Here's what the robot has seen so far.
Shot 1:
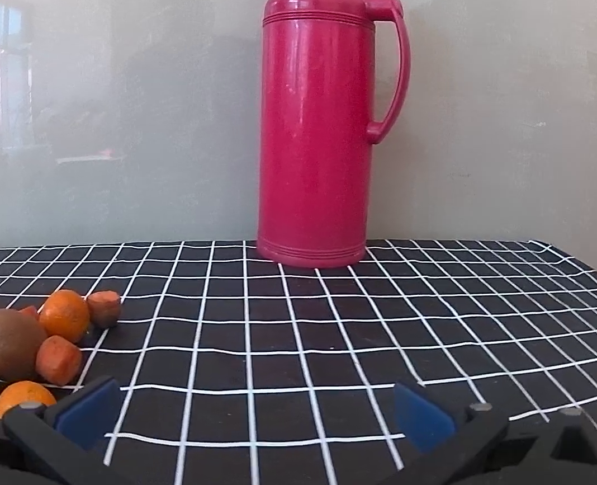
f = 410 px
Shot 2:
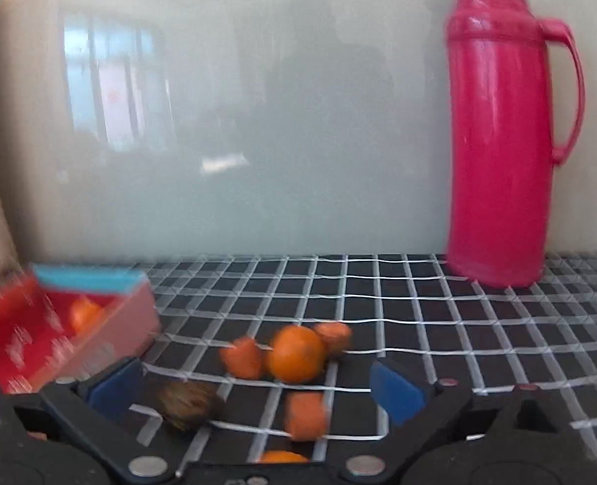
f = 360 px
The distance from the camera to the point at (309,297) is thirty-seven centimetres.
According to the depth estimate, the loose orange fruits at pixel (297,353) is twenty-four centimetres from the camera.
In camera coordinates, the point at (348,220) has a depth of forty-nine centimetres.
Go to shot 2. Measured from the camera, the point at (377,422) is twenty-one centimetres away.
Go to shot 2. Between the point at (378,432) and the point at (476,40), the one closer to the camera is the point at (378,432).
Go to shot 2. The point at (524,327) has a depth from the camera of twenty-nine centimetres.
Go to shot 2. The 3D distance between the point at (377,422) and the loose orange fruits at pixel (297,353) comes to seven centimetres.
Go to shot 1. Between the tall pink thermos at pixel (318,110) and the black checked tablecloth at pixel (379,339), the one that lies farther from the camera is the tall pink thermos.
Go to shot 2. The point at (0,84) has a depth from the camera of forty-eight centimetres.
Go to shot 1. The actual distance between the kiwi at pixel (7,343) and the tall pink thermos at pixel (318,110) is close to thirty-four centimetres.
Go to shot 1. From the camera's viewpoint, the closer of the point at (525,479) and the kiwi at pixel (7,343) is the point at (525,479).
